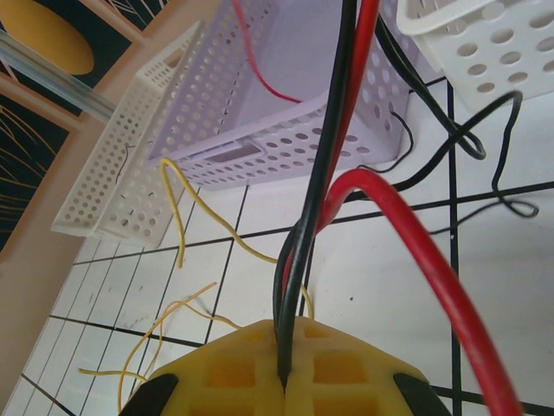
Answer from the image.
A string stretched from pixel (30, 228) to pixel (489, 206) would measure eight hundred eight millimetres.
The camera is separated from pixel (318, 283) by two hundred thirty-six millimetres.
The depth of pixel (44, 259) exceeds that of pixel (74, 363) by two hundred forty-three millimetres.
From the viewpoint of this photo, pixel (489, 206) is one hundred eighty millimetres away.
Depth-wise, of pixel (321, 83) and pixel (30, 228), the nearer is pixel (321, 83).
